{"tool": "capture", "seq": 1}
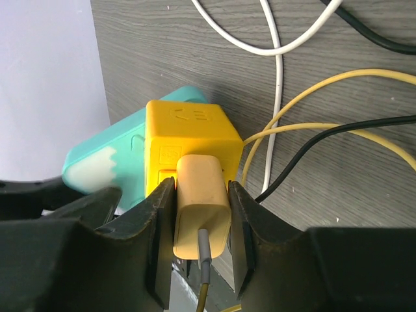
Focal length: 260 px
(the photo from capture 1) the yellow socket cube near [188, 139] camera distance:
5.9 in.
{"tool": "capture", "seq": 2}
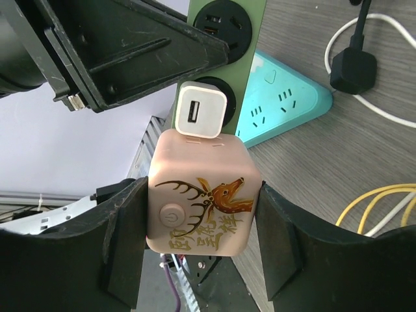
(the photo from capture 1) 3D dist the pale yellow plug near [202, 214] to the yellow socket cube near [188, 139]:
1.9 in.
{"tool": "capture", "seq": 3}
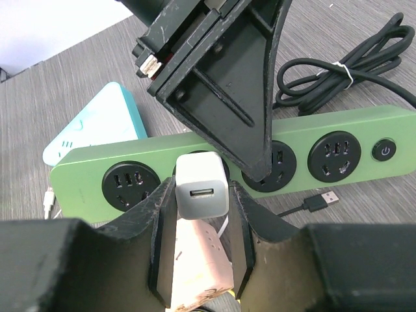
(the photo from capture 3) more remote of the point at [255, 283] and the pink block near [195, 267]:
The pink block near [195, 267].
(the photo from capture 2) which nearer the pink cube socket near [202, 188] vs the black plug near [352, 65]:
The pink cube socket.
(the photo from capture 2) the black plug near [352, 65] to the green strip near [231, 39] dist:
5.4 in.
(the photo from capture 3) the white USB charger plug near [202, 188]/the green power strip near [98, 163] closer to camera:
The white USB charger plug.
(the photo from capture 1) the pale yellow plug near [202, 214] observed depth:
4.8 in.
